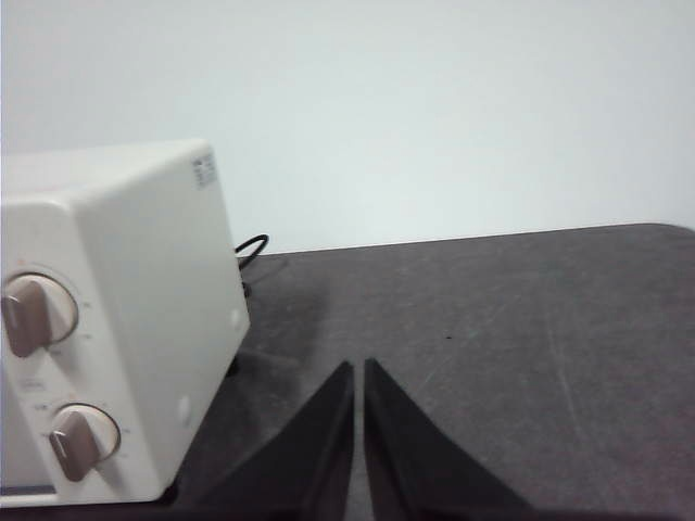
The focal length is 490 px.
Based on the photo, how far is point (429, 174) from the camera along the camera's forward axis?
0.686 metres

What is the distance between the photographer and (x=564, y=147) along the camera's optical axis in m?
0.664

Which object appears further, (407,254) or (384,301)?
(407,254)

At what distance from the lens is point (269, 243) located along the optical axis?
73.7 centimetres

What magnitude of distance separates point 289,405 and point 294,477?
0.336 metres

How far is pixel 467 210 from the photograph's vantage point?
70.3 centimetres

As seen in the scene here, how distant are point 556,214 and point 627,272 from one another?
0.162 m

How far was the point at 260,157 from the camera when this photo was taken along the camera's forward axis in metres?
0.689

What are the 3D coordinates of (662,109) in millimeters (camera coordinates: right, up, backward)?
(400, 196, -641)

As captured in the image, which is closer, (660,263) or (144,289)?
(144,289)

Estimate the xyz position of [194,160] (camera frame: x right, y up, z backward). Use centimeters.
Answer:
(-11.8, 7.3, -36.0)

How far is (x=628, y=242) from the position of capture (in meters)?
0.647

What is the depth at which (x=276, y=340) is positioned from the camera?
1.625 feet

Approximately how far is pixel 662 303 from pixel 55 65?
2.576ft

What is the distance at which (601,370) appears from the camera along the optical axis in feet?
1.301

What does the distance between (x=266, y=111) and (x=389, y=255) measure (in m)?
0.259

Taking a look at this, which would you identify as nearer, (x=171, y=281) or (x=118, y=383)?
(x=118, y=383)
